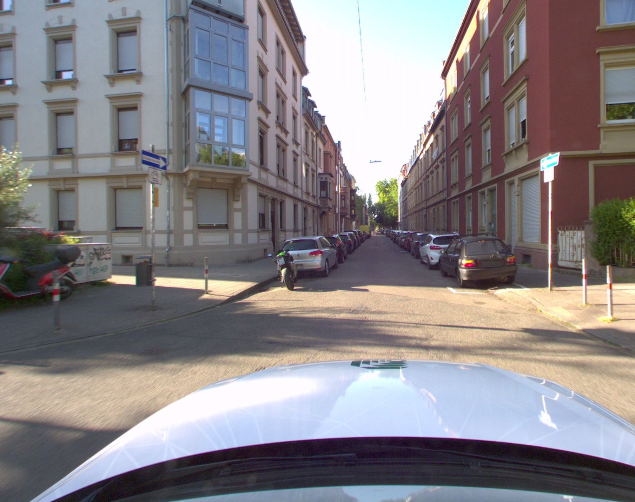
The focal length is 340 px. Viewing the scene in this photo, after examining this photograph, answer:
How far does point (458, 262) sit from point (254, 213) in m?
11.4

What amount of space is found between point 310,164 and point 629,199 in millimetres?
24414

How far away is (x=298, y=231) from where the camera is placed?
87.6 feet

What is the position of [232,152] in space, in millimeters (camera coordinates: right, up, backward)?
(-3456, 4112, -14897)

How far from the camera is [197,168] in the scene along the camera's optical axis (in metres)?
14.1

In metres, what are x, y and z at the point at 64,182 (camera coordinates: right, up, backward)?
(-10.87, 3.02, -16.90)

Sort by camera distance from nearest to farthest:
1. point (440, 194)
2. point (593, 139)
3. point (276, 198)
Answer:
point (593, 139), point (276, 198), point (440, 194)

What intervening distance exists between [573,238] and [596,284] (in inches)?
95.4

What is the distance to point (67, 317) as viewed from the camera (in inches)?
287

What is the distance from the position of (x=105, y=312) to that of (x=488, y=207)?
54.4 ft

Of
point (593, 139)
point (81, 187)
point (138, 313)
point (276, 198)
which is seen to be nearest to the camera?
point (138, 313)

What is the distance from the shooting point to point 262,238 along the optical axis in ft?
61.9

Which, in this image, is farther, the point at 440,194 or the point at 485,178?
the point at 440,194

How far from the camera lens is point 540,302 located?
6.84 meters

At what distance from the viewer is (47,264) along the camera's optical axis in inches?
333

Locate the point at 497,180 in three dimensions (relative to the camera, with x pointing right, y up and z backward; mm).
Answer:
(8835, 3377, -15331)

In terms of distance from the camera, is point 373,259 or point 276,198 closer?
point 373,259

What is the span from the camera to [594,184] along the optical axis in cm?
985

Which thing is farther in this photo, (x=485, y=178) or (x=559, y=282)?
(x=485, y=178)

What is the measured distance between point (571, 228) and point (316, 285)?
8.61 meters

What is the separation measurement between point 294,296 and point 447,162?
2298cm

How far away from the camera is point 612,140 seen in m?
9.57

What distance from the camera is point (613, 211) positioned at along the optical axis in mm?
8214
